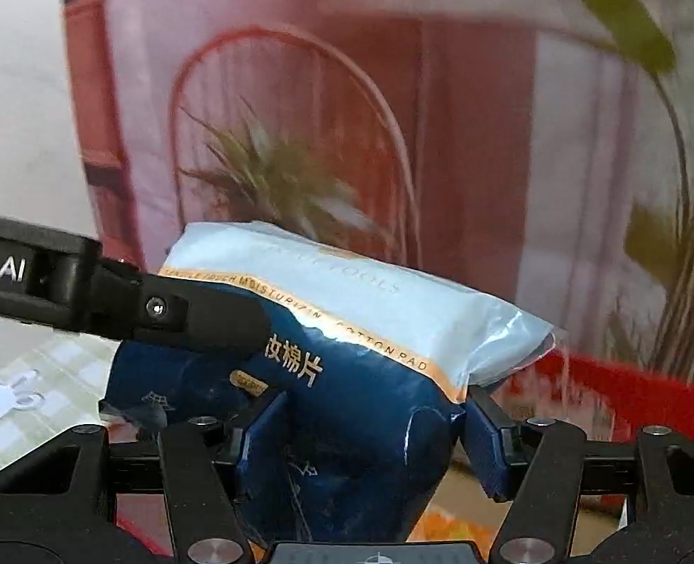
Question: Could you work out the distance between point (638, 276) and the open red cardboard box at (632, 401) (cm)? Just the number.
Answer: 17.1

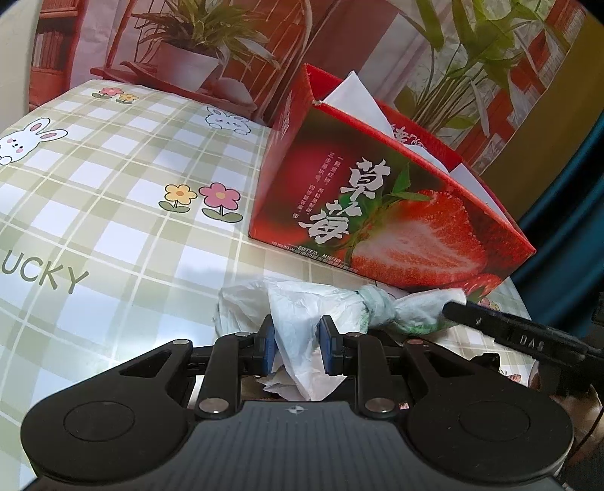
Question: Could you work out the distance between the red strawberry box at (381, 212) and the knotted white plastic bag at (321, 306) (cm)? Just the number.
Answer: 10.1

